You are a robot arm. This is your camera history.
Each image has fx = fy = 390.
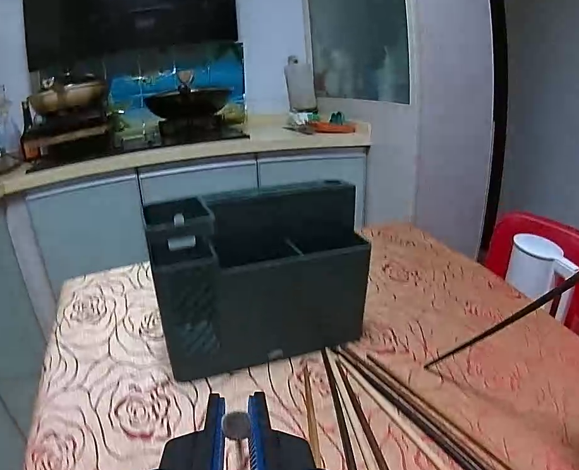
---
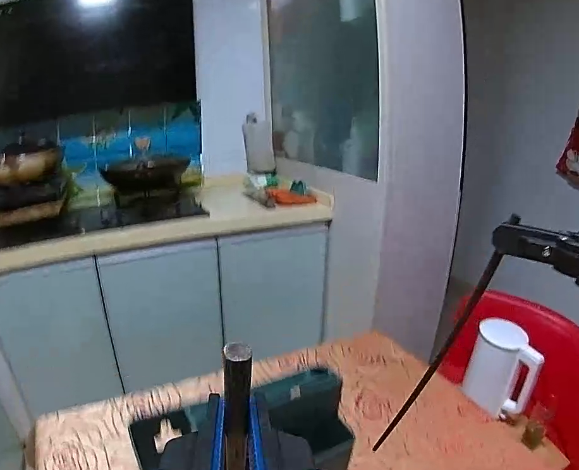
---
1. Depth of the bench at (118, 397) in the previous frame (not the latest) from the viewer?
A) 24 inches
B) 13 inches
B
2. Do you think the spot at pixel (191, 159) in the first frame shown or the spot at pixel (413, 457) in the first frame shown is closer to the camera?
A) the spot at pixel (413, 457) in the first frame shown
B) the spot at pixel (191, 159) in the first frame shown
A
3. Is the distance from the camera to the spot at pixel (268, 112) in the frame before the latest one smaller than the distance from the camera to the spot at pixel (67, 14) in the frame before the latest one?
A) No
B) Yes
A
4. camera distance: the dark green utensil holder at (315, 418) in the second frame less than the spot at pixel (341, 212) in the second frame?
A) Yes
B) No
A
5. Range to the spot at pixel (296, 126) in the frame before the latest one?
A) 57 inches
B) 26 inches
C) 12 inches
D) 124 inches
A
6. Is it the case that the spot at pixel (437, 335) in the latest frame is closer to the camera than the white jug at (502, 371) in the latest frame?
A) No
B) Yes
A
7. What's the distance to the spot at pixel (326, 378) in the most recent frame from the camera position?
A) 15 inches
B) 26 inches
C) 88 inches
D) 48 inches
A
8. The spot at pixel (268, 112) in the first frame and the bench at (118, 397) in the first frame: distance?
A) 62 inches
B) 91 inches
A
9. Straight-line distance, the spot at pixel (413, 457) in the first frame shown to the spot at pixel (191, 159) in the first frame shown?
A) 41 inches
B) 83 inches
A
